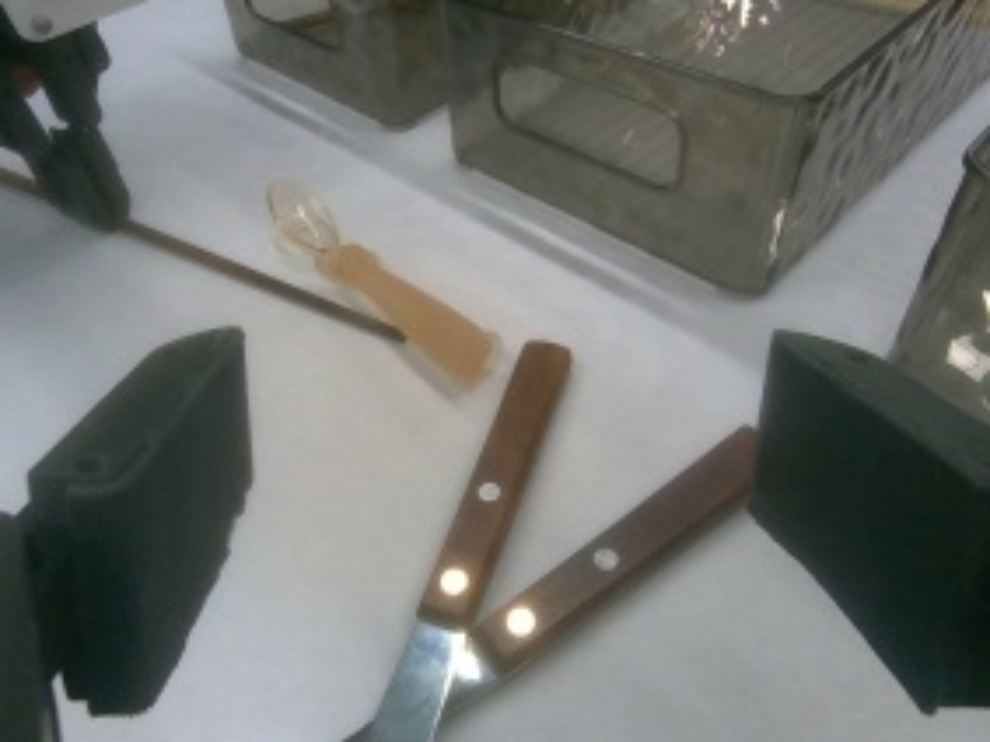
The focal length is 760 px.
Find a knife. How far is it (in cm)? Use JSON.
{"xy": [708, 488], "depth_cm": 20.0}
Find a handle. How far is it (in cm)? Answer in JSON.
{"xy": [540, 376], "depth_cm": 23.5}
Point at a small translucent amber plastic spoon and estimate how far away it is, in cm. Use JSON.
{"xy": [453, 341], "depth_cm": 25.6}
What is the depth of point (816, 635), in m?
0.181
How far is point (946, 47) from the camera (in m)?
0.280
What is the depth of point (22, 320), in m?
0.294
